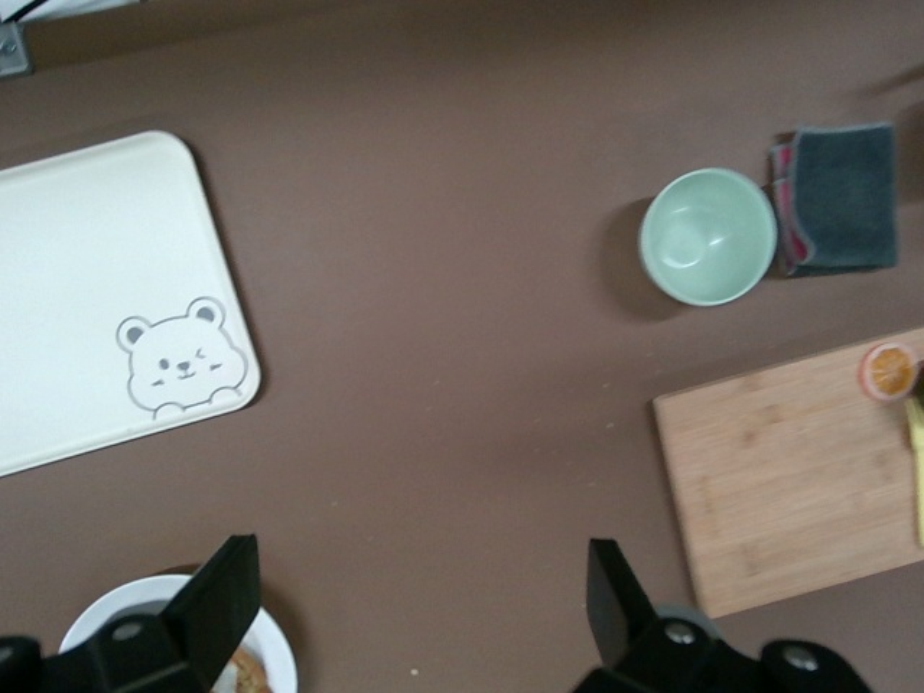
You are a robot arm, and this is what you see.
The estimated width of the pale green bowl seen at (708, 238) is 120 millimetres.
